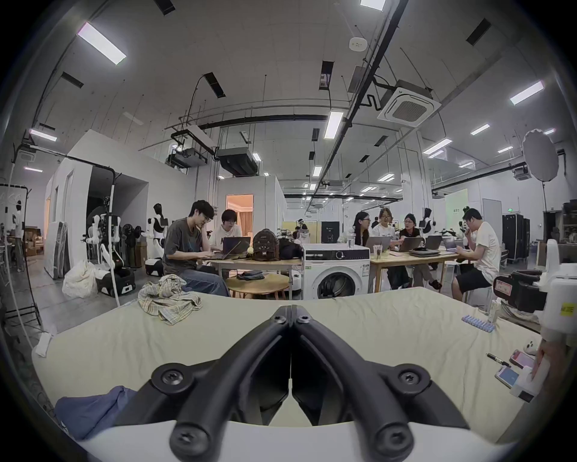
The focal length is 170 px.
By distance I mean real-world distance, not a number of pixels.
The spot at pixel (218,135) and the spot at pixel (407,157) are 7.23 meters apart.
Looking through the camera, the spot at pixel (394,156) is about 5.99 meters away.
In the comparison between the spot at pixel (168,232) and the spot at pixel (403,304), the closer to the camera is the spot at pixel (403,304).
